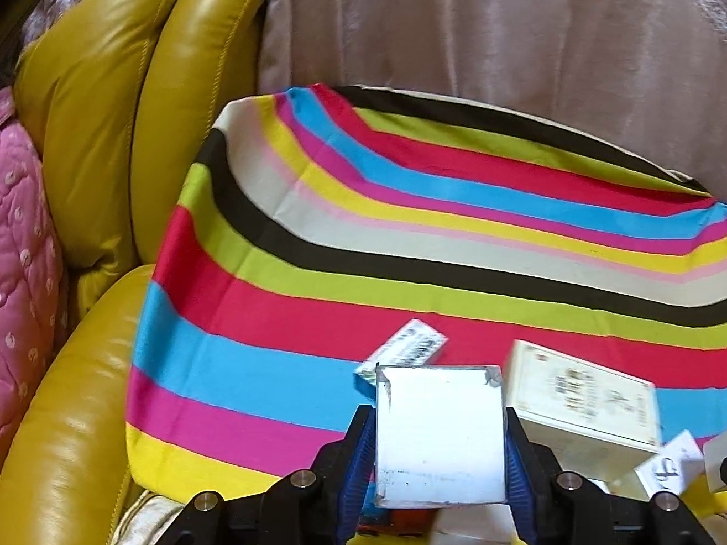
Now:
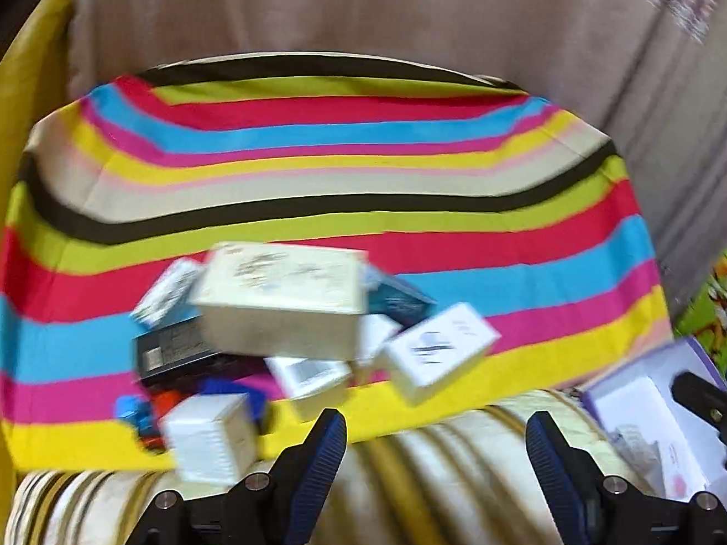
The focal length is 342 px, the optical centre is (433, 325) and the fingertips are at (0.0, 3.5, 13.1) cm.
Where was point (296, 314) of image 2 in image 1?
[613, 446]
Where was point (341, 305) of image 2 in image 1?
[648, 442]
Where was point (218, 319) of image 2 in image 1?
[534, 434]
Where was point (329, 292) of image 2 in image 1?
[637, 427]
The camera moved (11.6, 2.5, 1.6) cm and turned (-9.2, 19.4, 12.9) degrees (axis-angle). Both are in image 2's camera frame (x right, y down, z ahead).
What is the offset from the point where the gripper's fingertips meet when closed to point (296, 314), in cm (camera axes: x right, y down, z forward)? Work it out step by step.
Same point in image 1: (613, 446)
Lens distortion: too large to triangulate
Depth ≈ 16.8 cm
Right of the camera ≈ -7.1 cm
Down from the camera ≈ -0.6 cm
From the fingertips = (right, down, depth) − fingertips = (-7.1, -0.6, 16.8) − (0.0, 3.5, 13.1) = (-7.1, -4.1, 3.7) cm
If I closed now, would that point be between the fingertips? no
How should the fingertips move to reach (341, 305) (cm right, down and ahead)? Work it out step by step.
Same point in image 1: (648, 442)
Lens distortion: too large to triangulate
Depth ≈ 17.4 cm
Right of the camera = (x − centre x) × depth ÷ focal length = (341 − 433) × 17.4 ÷ 342 = -4.7 cm
Down from the camera = (y − centre y) × depth ÷ focal length = (305 − 325) × 17.4 ÷ 342 = -1.0 cm
From the fingertips = (right, down, depth) − fingertips = (-4.7, -1.0, 17.4) − (0.0, 3.5, 13.1) = (-4.7, -4.5, 4.3) cm
If I closed now, would that point be between the fingertips? no
